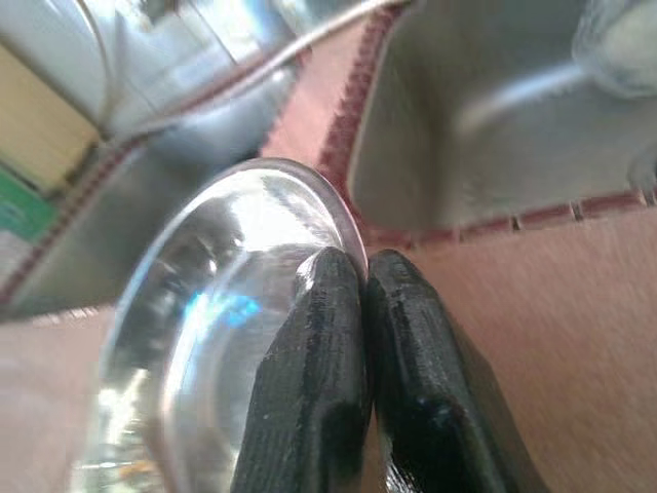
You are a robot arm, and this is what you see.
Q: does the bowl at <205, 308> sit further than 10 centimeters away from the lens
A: yep
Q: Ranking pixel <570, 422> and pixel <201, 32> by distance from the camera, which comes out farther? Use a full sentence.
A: Of the pair pixel <570, 422> and pixel <201, 32>, the one farther out is pixel <201, 32>.
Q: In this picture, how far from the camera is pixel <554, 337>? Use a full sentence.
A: Pixel <554, 337> is at a depth of 11.1 centimeters.
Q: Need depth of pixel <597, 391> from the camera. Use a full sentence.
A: From where the picture was taken, pixel <597, 391> is about 9.8 centimeters away.
